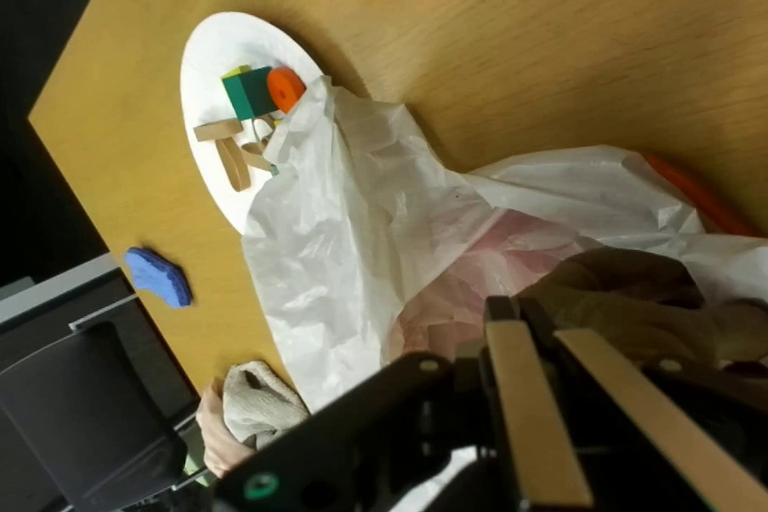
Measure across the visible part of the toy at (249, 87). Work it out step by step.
Real size: about 3.2 cm
Endpoints: (245, 72), (259, 115)
Size in the image = sqrt((259 - 245)^2 + (115 - 72)^2) = 45 px
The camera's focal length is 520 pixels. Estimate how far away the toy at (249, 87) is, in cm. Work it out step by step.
Distance from the camera = focal length * real size / size in the image = 520 * 3.2 / 45 = 37.0 cm
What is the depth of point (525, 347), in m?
0.124
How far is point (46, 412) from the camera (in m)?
1.300
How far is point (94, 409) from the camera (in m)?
1.353
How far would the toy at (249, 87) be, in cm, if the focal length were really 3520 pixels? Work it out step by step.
Distance from the camera = focal length * real size / size in the image = 3520 * 3.2 / 45 = 250.3 cm
